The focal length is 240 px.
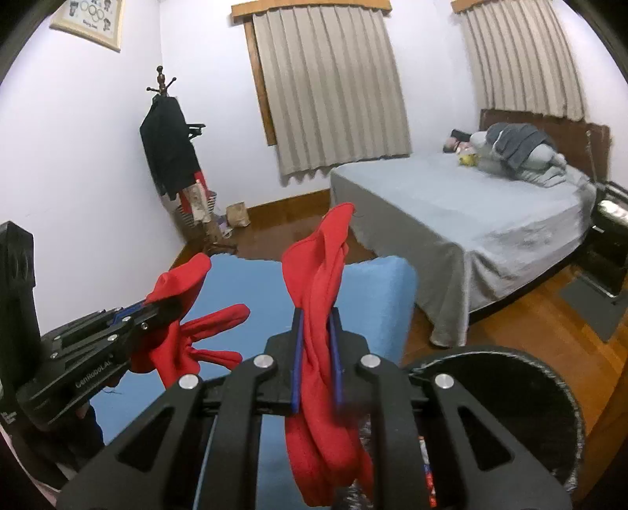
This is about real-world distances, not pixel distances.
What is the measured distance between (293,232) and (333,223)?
1975 millimetres

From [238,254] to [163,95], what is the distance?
1.457 m

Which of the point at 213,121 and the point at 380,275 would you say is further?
the point at 213,121

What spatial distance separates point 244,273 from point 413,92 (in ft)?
9.227

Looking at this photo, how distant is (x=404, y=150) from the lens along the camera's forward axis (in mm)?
2443

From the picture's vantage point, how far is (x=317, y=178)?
250.1 centimetres

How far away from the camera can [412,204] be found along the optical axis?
39.12 inches

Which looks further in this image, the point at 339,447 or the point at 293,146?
the point at 293,146

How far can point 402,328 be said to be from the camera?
0.413m

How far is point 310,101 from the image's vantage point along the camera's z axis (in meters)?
2.043

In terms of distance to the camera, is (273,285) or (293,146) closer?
(273,285)

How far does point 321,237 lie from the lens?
160mm

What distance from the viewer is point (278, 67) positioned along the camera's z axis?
1.797 metres

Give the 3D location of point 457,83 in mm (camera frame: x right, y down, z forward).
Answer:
(1815, -2225, 2057)

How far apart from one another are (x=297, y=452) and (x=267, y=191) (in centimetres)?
258.5

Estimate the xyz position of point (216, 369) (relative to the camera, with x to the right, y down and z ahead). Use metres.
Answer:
(-0.167, 0.190, 0.351)

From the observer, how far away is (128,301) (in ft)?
3.203
